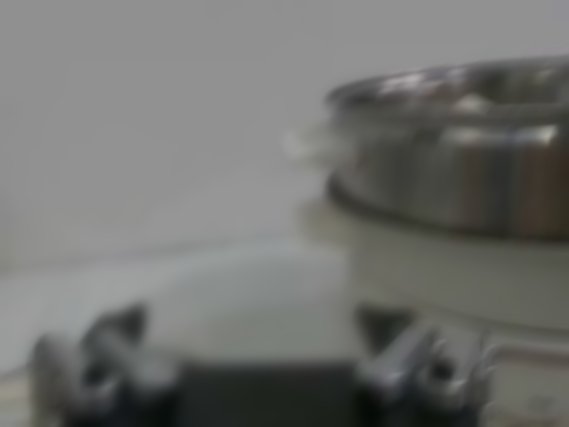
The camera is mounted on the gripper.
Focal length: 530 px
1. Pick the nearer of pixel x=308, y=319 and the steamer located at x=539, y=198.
Should be the steamer located at x=539, y=198.
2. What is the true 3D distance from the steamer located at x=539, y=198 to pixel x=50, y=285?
Looks like 56 cm.
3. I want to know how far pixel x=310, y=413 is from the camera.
I'd say 15 cm.
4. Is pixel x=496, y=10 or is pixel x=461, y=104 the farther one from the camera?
Pixel x=496, y=10 is farther.
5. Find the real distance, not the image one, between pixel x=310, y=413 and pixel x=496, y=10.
About 67 cm apart.
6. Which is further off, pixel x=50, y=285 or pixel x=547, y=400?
Probably pixel x=50, y=285.
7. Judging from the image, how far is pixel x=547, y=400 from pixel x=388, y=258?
12 cm or so.
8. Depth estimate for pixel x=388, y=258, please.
Its depth is about 36 cm.
